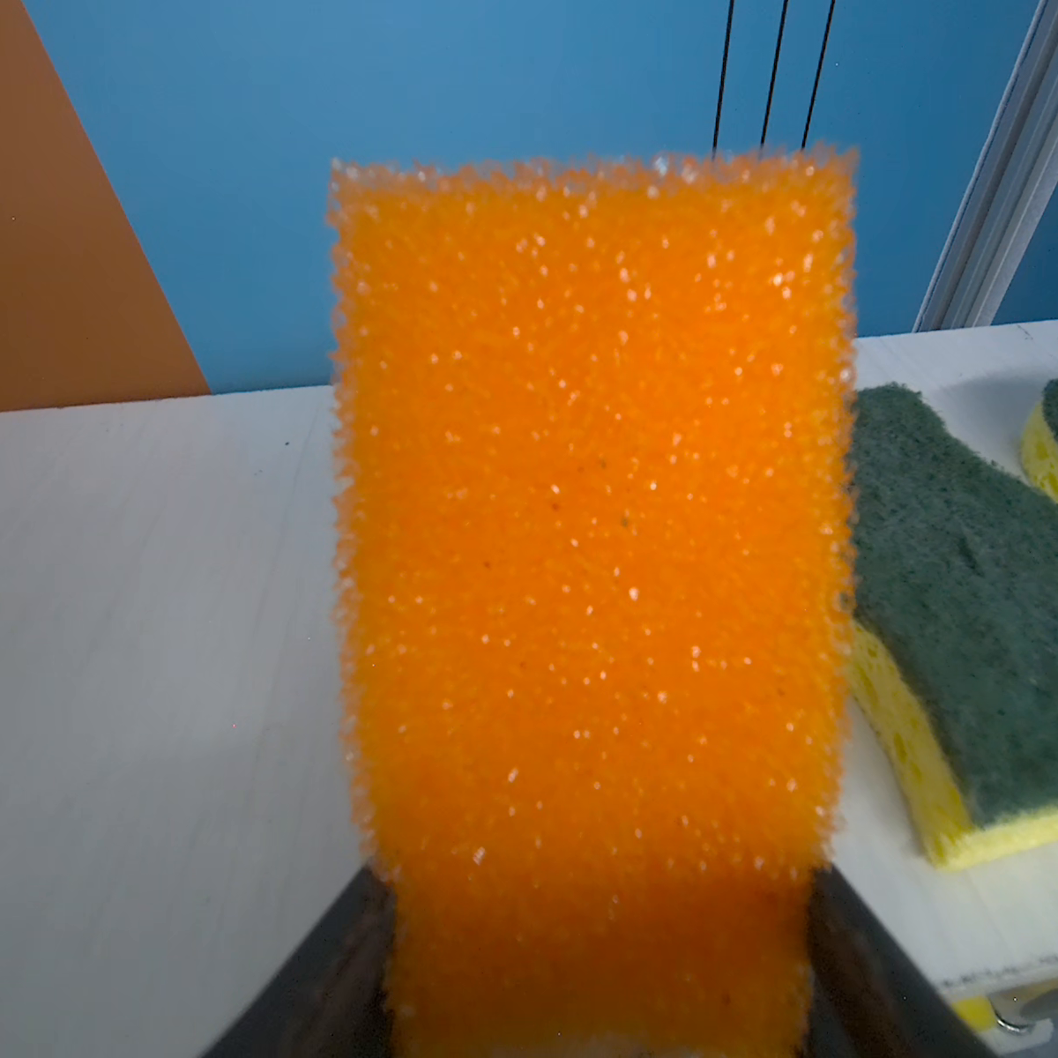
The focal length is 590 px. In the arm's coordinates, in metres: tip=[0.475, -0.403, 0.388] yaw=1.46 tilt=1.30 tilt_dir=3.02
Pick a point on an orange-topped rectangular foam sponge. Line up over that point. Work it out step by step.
Orange-topped rectangular foam sponge: at (598, 350)
Where the gripper would land: (588, 905)
Offset right in the image ≈ -0.001 m
Offset up in the image ≈ 0.029 m
Image right, in the arm's axes = (cos(yaw), sin(yaw)) = (cos(1.46), sin(1.46)) = (0.111, 0.994)
Image up, in the arm's axes = (-sin(yaw), cos(yaw)) = (-0.994, 0.111)
Move = offset right × image right + offset up × image up = -0.001 × (0.111, 0.994) + 0.029 × (-0.994, 0.111) = (-0.029, 0.002) m
Target = tip + move = (0.475, -0.403) + (-0.029, 0.002) = (0.446, -0.401) m
Distance to move = √((-0.029)² + 0.002²) = 0.029 m
Lined up already (within 0.02 m)? 0.029 ≥ 0.02, so no
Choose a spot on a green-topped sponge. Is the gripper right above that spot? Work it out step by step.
Green-topped sponge: at (1056, 696)
Where the gripper would land: (588, 905)
Offset right in the image ≈ 0.086 m
Offset up in the image ≈ 0.025 m
Image right, in the arm's axes = (cos(yaw), sin(yaw)) = (cos(1.46), sin(1.46)) = (0.111, 0.994)
Image up, in the arm's axes = (-sin(yaw), cos(yaw)) = (-0.994, 0.111)
Move = offset right × image right + offset up × image up = 0.086 × (0.111, 0.994) + 0.025 × (-0.994, 0.111) = (-0.015, 0.088) m
Target = tip + move = (0.475, -0.403) + (-0.015, 0.088) = (0.460, -0.315) m
Distance to move = √((-0.015)² + 0.088²) = 0.089 m
Lined up (within 0.02 m)? 0.089 ≥ 0.02, so no
